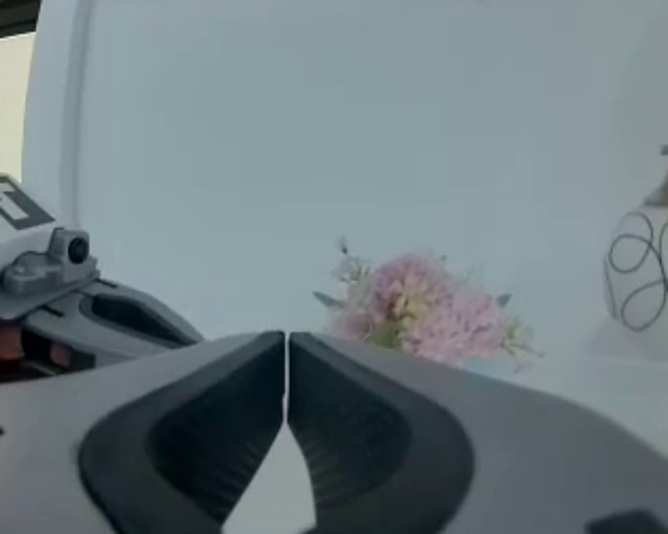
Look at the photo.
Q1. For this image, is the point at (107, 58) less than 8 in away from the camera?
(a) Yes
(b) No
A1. (b)

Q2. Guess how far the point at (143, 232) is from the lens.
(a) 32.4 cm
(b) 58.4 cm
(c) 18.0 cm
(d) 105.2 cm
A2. (b)

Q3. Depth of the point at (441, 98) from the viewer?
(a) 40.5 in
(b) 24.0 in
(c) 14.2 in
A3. (b)

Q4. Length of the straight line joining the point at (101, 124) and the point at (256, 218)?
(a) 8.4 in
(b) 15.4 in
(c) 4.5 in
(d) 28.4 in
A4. (b)

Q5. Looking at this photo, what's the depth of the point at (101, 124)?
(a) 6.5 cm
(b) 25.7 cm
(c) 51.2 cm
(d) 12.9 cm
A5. (c)

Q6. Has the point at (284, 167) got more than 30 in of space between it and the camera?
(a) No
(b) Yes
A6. (a)

